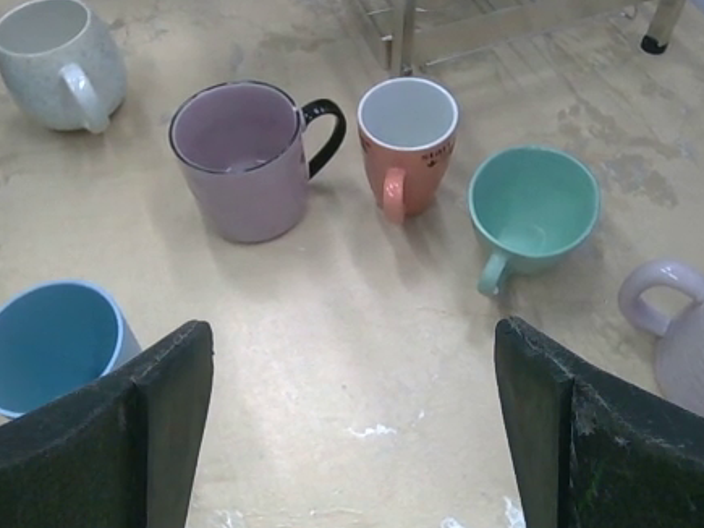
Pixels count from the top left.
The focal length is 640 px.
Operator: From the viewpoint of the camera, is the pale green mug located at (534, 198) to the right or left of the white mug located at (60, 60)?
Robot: right
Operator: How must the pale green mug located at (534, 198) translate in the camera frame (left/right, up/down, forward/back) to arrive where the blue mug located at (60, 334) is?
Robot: left by 30.1 centimeters, down by 8.8 centimeters, back by 9.4 centimeters
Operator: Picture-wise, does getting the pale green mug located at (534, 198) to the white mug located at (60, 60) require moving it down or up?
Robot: up
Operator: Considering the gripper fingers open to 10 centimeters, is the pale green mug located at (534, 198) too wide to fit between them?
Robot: no
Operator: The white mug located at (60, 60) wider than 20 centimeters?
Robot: no
